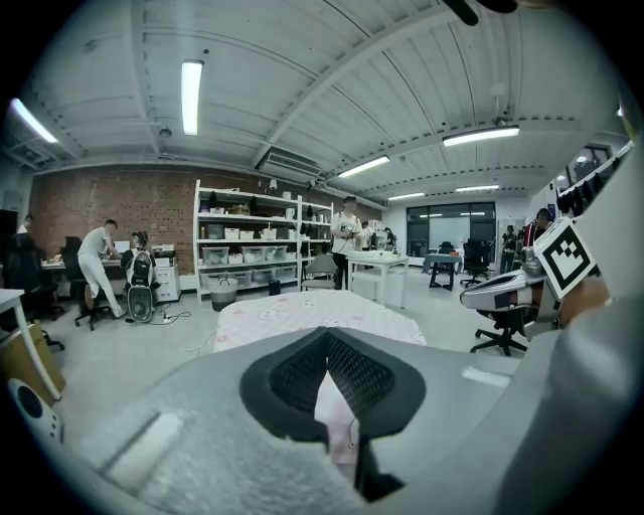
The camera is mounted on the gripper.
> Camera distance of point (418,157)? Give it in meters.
2.85
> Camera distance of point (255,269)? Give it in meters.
2.86
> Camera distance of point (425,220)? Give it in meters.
5.47
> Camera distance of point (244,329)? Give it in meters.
0.41
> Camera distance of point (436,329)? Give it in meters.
1.57
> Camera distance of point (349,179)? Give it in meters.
4.17
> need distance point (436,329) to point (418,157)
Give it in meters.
3.55
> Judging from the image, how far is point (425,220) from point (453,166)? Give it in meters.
2.83
